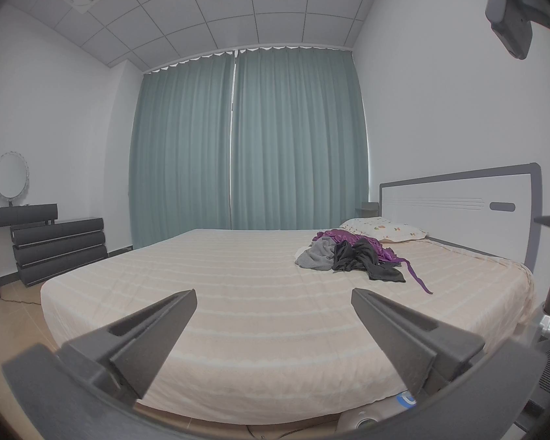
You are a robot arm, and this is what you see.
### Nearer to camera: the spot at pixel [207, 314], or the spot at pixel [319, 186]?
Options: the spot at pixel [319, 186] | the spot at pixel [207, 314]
the spot at pixel [207, 314]

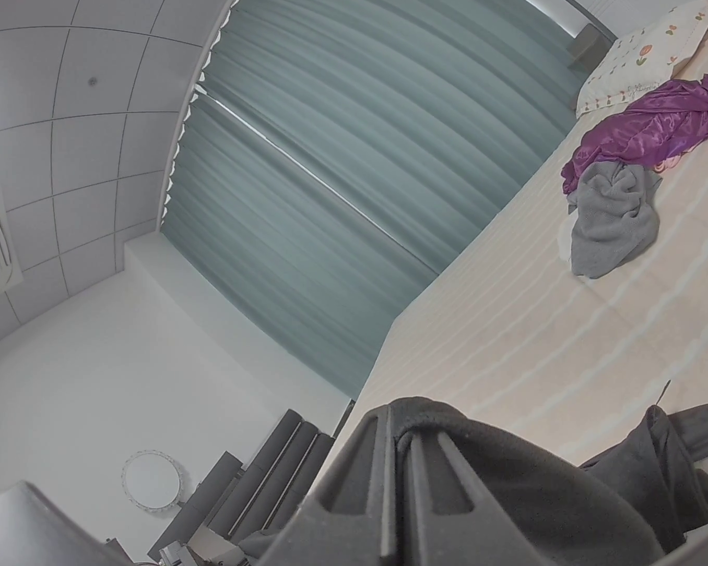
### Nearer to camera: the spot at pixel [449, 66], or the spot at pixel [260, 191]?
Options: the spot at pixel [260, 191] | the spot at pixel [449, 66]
the spot at pixel [449, 66]

